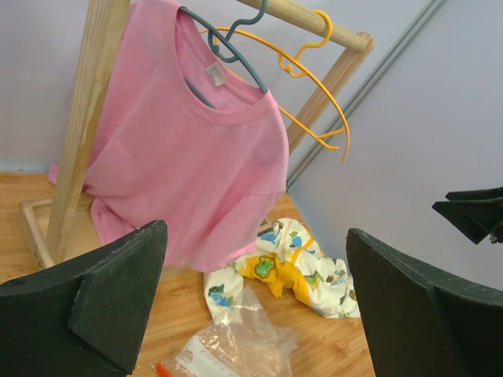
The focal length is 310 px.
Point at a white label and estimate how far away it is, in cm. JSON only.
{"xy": [218, 78], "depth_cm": 45.7}
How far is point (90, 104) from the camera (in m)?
0.35
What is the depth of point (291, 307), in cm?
80.8
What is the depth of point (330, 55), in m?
0.85
